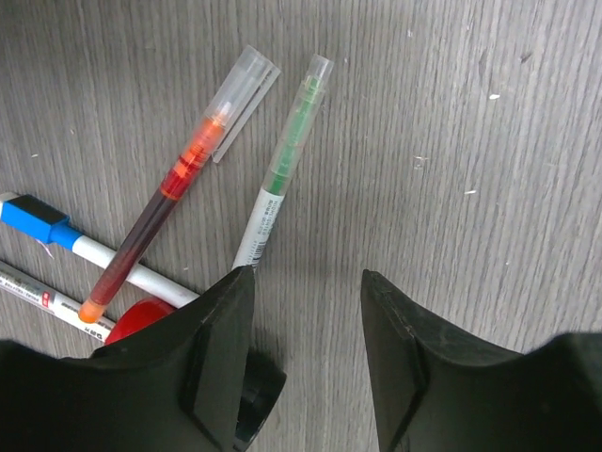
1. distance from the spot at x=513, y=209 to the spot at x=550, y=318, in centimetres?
5.0 centimetres
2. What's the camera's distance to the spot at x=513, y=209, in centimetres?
15.1 centimetres
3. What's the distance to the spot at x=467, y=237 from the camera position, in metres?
0.158 metres
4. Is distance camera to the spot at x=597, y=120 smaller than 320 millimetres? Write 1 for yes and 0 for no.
1
